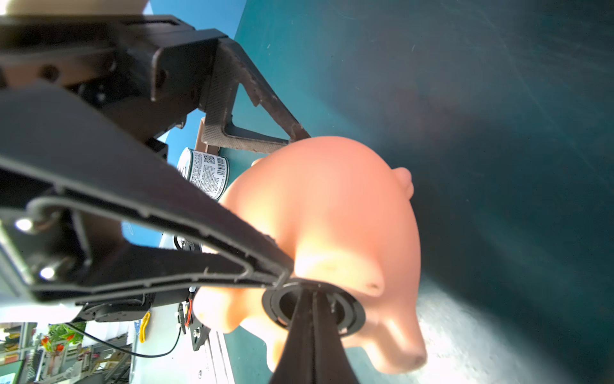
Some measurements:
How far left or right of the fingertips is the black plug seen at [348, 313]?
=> 1.7 centimeters right
